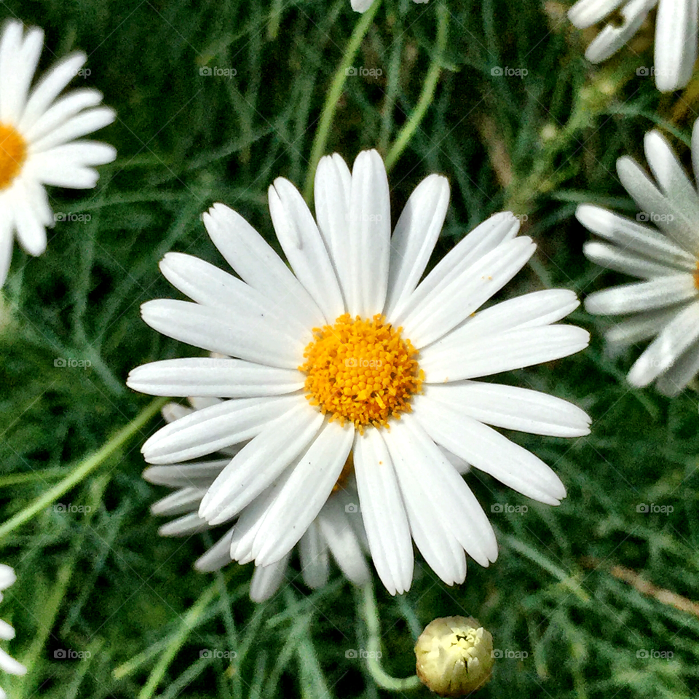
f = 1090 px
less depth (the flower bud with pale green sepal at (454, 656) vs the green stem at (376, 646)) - the flower bud with pale green sepal
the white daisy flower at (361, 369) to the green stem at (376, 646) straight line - 1.7 inches
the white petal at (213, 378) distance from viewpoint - 5.0 inches
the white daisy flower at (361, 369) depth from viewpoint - 5.1 inches
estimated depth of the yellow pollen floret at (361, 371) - 5.1 inches
